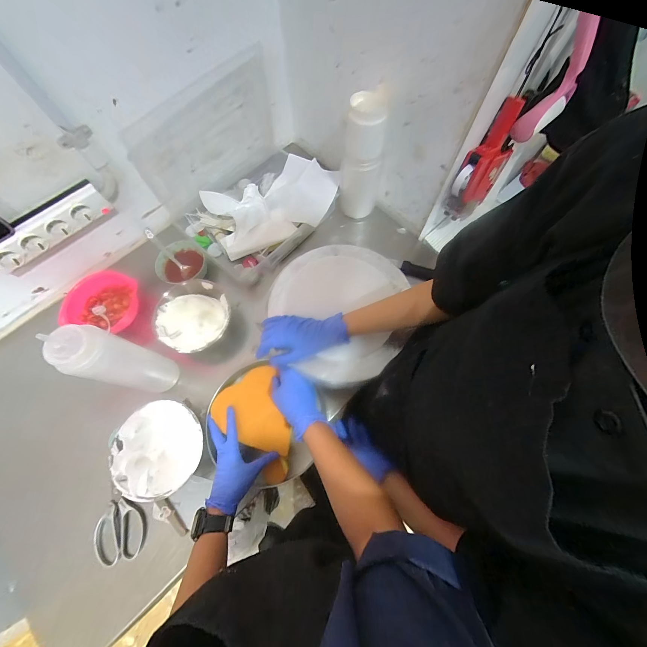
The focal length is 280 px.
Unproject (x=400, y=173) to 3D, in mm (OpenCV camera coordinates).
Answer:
(179, -347, 656)

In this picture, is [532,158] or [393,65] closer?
[393,65]

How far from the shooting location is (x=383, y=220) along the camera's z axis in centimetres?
76.0

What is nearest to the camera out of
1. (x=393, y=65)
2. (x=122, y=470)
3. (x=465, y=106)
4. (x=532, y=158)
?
(x=465, y=106)

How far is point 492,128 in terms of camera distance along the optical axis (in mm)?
523

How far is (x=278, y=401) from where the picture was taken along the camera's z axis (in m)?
0.496

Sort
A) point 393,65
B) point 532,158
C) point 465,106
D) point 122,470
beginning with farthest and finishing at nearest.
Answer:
point 532,158
point 393,65
point 122,470
point 465,106

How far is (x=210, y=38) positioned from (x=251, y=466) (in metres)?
0.792

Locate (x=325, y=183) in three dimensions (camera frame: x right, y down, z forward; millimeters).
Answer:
(4, -356, 716)

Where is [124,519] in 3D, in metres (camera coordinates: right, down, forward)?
(-0.376, 0.371, 0.535)

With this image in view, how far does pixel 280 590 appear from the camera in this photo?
0.264 metres

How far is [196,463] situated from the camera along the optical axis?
0.512 meters

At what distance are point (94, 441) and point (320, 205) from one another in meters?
0.746

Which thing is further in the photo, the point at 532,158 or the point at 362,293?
the point at 532,158

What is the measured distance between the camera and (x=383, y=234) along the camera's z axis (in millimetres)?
760

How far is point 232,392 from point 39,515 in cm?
47.3

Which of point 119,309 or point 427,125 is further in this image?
point 119,309

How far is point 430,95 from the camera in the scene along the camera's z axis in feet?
1.606

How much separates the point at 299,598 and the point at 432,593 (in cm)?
12.1

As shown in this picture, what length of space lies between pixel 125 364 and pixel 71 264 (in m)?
0.397

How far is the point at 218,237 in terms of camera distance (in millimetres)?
721

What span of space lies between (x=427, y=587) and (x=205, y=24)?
0.840 m

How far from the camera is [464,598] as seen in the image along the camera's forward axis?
232mm
